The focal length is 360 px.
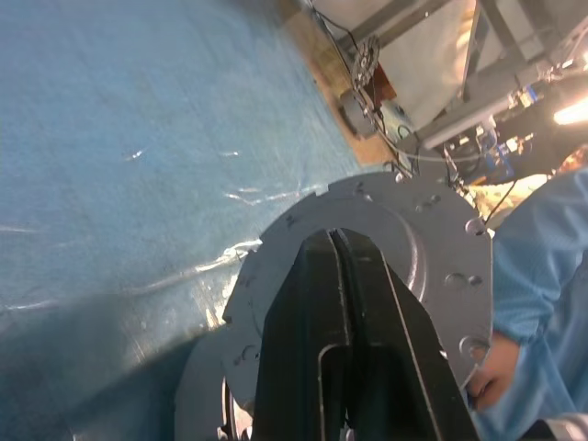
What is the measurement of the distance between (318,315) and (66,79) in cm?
18.0

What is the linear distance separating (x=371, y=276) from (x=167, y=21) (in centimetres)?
29.4

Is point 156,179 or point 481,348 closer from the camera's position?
point 481,348

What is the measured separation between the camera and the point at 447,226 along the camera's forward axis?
104 millimetres

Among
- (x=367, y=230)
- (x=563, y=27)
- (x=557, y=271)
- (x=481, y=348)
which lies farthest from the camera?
(x=563, y=27)

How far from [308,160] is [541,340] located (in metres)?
0.445

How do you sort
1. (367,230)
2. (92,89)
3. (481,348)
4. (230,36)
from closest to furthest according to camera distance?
(481,348), (367,230), (92,89), (230,36)

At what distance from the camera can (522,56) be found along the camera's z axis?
72.7 centimetres

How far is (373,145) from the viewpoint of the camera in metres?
0.743

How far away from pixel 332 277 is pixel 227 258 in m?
0.145

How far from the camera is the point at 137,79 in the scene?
0.717 feet

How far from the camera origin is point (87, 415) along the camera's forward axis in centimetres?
11.7

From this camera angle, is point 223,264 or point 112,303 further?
point 223,264

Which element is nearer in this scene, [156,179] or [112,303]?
[112,303]

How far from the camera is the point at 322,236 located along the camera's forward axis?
8.6 cm

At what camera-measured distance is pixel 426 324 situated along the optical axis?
0.211 ft

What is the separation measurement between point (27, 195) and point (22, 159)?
16 mm

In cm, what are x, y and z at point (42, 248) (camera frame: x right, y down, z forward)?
(-9.0, 0.9, 13.0)

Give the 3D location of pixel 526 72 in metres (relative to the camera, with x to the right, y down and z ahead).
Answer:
(0.461, -0.297, 0.703)

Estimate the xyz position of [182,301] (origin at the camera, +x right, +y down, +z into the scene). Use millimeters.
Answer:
(-51, 37, 169)

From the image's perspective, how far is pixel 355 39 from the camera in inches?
37.34

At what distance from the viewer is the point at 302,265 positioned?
7.5 cm

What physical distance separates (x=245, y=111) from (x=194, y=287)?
195mm
